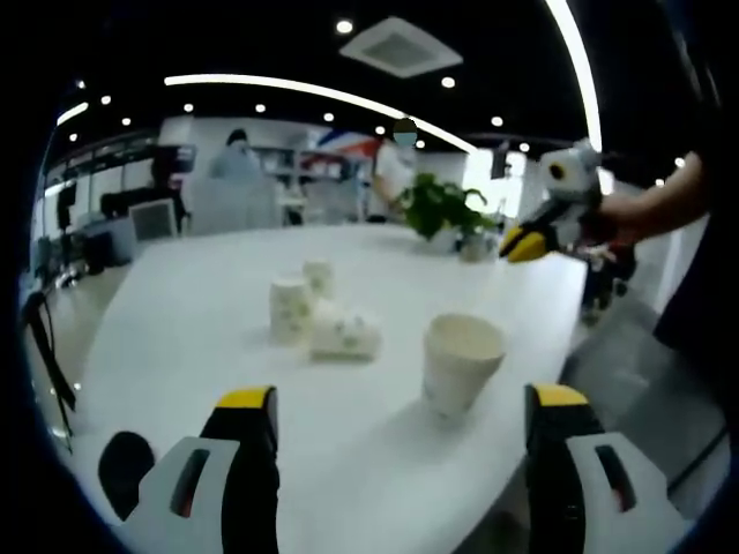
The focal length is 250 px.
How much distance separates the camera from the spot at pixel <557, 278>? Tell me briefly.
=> Looks like 0.860 metres.
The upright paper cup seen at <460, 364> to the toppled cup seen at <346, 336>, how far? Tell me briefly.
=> Approximately 0.149 metres.
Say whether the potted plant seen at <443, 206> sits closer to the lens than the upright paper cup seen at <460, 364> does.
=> No
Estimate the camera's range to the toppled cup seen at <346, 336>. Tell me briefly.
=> Estimated at 0.279 metres.
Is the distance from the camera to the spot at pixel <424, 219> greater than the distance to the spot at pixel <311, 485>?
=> Yes
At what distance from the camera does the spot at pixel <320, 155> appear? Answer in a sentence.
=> That's 4.658 metres.
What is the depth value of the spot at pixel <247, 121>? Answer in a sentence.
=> It's 3.388 metres away.
